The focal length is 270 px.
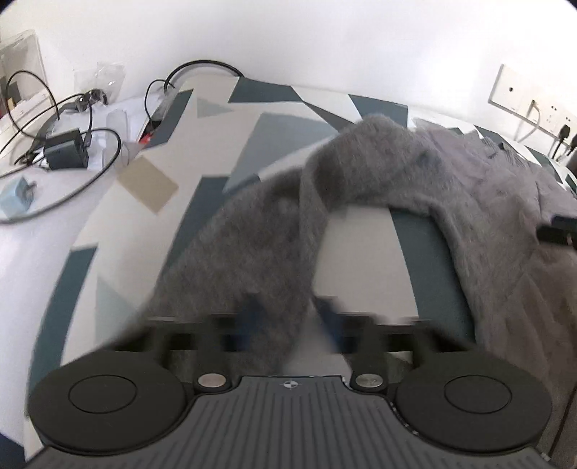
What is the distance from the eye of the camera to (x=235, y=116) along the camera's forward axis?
0.318 m

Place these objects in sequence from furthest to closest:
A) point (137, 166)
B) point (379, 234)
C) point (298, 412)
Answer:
1. point (137, 166)
2. point (379, 234)
3. point (298, 412)

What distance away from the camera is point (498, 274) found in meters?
0.178

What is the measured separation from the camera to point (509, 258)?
18.8cm

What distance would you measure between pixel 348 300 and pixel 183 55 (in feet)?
1.434

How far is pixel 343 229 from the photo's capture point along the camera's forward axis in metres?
0.208

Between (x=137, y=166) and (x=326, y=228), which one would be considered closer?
(x=326, y=228)

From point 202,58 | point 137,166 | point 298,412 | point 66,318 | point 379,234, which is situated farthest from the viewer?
point 202,58

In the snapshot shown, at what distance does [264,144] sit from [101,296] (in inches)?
8.61

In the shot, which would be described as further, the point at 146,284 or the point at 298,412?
the point at 146,284

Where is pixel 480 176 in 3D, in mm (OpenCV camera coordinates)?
(220, -69, 246)

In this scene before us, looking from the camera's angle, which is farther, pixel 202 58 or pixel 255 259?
pixel 202 58

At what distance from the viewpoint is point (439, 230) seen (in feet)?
0.706

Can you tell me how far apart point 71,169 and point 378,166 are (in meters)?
0.363

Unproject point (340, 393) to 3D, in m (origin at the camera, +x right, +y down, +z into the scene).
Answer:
(0.012, 0.037, 0.055)

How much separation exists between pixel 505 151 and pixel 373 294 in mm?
380

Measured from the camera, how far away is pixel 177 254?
18.7 cm

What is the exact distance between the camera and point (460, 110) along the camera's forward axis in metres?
0.393

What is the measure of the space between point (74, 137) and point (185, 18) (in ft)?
0.816

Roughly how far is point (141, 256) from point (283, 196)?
117mm

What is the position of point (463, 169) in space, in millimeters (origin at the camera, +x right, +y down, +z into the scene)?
(199, -76, 253)

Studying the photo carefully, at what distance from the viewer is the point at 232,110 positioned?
1.068ft

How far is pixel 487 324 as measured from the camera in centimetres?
15.0
